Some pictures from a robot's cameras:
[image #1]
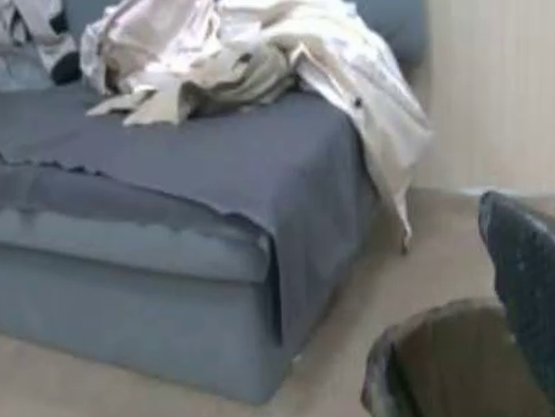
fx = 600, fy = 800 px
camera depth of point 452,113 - 1481 mm
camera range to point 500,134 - 1460 mm
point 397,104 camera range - 1205 mm
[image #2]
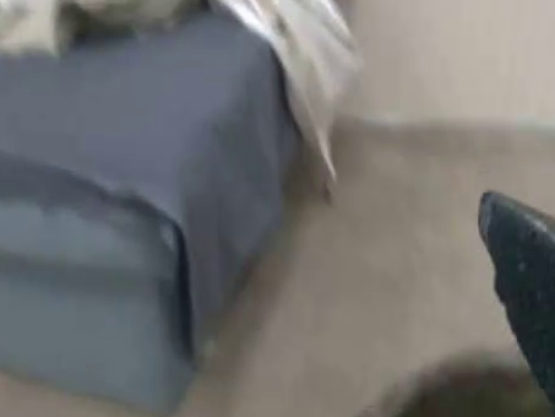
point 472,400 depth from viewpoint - 430 mm
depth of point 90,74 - 777 mm
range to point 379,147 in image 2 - 1244 mm
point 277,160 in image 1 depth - 942 mm
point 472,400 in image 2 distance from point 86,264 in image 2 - 397 mm
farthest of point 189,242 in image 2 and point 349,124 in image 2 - point 349,124 in image 2
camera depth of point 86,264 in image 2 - 638 mm
